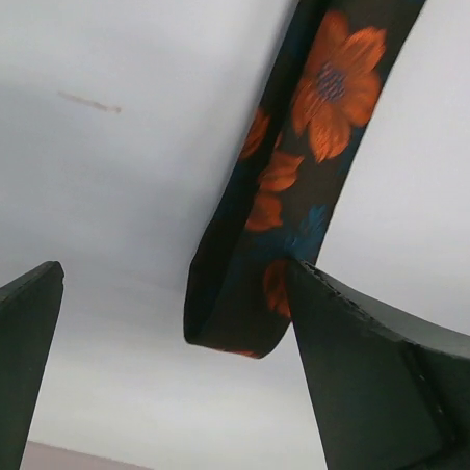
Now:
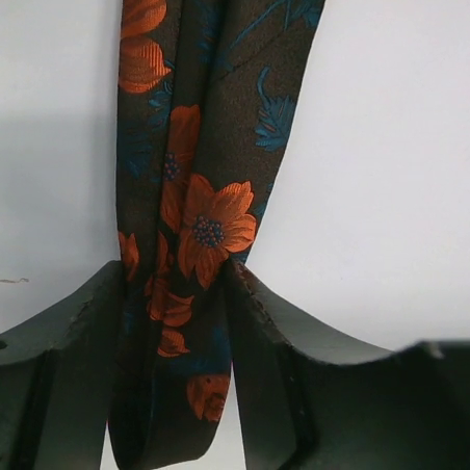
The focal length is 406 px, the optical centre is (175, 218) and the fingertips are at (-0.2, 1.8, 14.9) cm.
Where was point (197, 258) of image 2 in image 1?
[312, 113]
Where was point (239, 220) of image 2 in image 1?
[363, 79]
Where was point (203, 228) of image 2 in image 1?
[325, 79]
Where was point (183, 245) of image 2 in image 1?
[302, 95]
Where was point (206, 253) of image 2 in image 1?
[323, 109]
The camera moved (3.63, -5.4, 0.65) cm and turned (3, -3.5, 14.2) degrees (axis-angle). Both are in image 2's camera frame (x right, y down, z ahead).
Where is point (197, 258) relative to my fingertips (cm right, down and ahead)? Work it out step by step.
In image 1: (312, 113)
Lens distortion: small
With the camera's turn undone = (312, 113) rotated by (-3, 3.5, -14.2) degrees = (310, 100)
Shift in y = 100 - 258 = -158 px
Pixels from centre = 100 - 218 = -118 px
Depth = (focal length * move down - pixels from centre * move ahead) / shift = (406 * (-5.4) - (-118) * 0.65) / (-158) = (-2192.4 - (-76.7)) / (-158) = -2115.7 / (-158) = 13.4 cm
Right of the camera = (x - centre x) * depth / focal length = (197 - 175) * 13.4 / 406 = 0.7 cm
Down from the camera = (y - centre y) * depth / focal length = (258 - 218) * 13.4 / 406 = 1.3 cm
Offset = (right, down, depth) - fingertips = (0.7, 1.3, 13.4) - (-0.2, 1.8, 14.9) = (0.9, -0.5, -1.5) cm
Between the fingers? maybe
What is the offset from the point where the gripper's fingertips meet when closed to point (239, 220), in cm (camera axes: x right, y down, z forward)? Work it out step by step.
In image 1: (363, 79)
Lens distortion: small
With the camera's turn undone = (363, 79) rotated by (-3, 3.5, -14.2) degrees = (352, 54)
Shift in y = 54 - 220 = -166 px
Pixels from centre = 54 - 218 = -164 px
Depth = (focal length * move down - pixels from centre * move ahead) / shift = (406 * (-5.4) - (-164) * 0.65) / (-166) = (-2192.4 - (-106.6)) / (-166) = -2085.8 / (-166) = 12.6 cm
Right of the camera = (x - centre x) * depth / focal length = (239 - 175) * 12.6 / 406 = 2.0 cm
Down from the camera = (y - centre y) * depth / focal length = (220 - 218) * 12.6 / 406 = 0.1 cm
Offset = (right, down, depth) - fingertips = (2.0, 0.1, 12.6) - (-0.2, 1.8, 14.9) = (2.2, -1.7, -2.3) cm
Between the fingers? no
